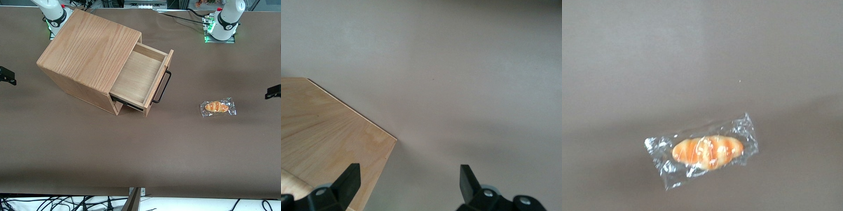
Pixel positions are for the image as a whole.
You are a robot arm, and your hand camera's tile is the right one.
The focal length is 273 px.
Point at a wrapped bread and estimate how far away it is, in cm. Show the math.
Location: (708, 151)
Opposite edges: (654, 164), (755, 139)
Size in the image = √((755 − 654)² + (164 − 139)²) = 104 px
True size ≈ 20.5 cm
Depth = focal length × true size / size in the image = 273 × 20.5 / 104 = 53.8 cm
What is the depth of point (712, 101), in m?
0.52
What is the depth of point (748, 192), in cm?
56.0
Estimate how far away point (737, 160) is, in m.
0.54
